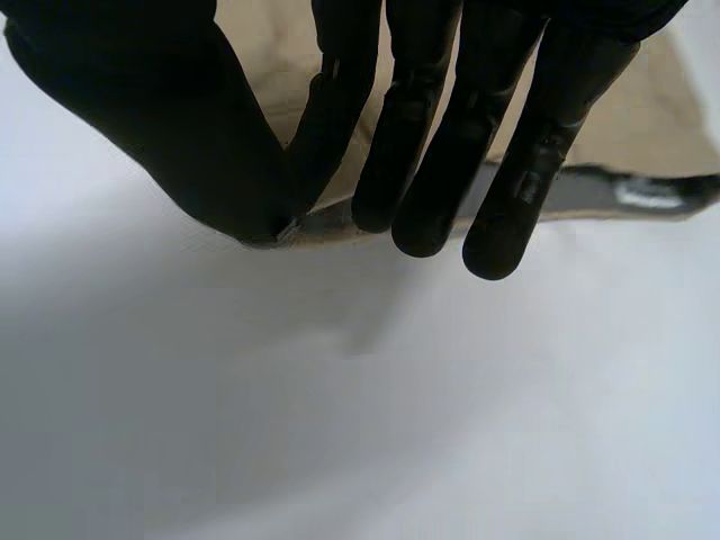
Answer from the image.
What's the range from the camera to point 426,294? About 0.203 m.
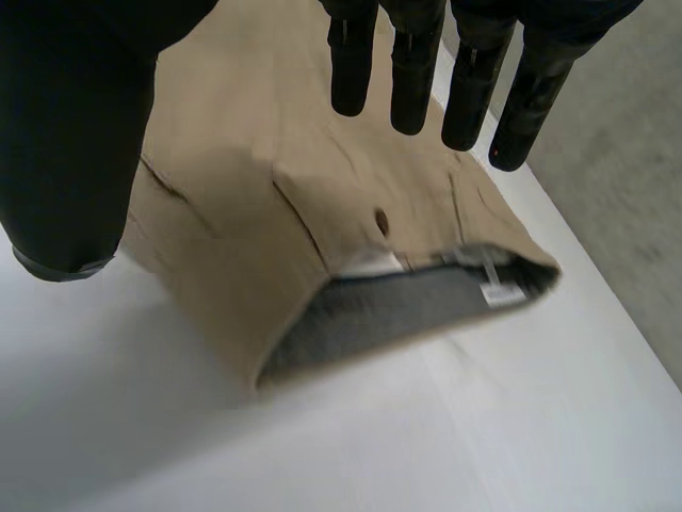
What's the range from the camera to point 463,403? About 0.253 m.
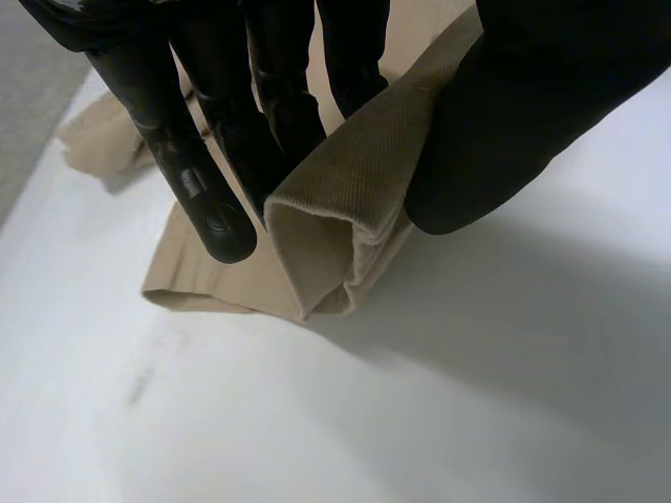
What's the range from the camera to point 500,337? About 0.159 m.
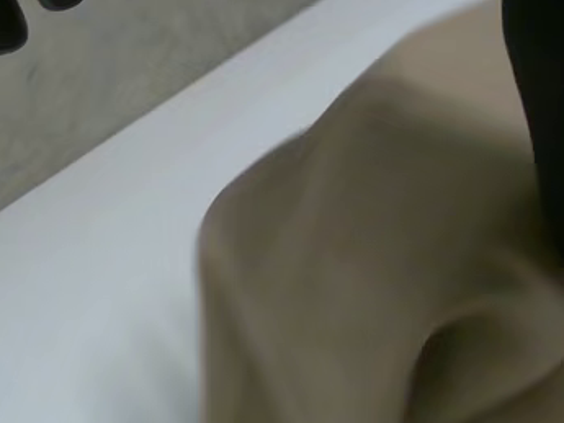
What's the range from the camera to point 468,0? About 0.535 m.
